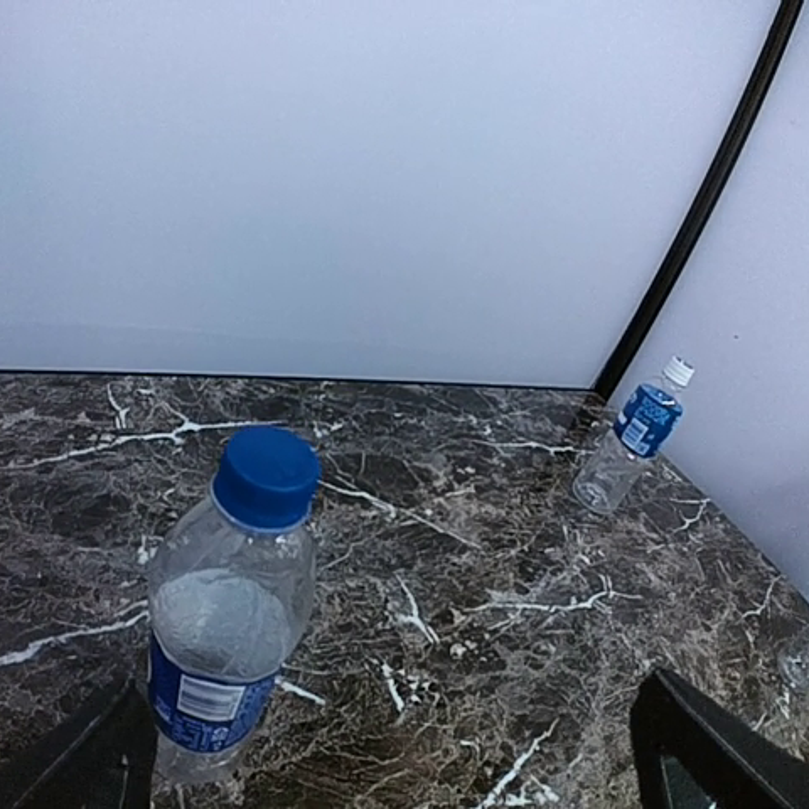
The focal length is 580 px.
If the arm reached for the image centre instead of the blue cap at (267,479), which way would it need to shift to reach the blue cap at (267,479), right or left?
left
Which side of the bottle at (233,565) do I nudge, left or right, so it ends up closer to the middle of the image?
left
